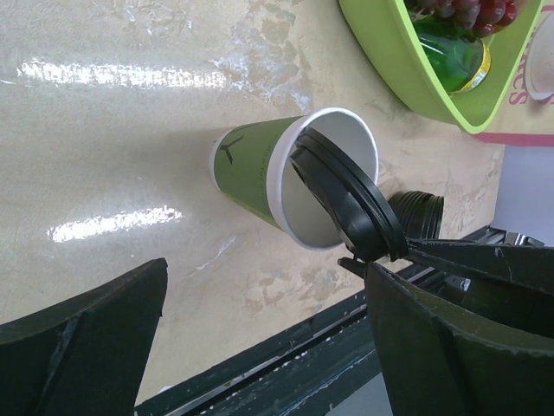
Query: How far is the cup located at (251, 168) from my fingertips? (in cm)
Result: roughly 7.5cm
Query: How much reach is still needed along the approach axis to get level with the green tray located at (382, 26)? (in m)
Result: roughly 0.231m
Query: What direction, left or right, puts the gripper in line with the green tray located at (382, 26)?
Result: right
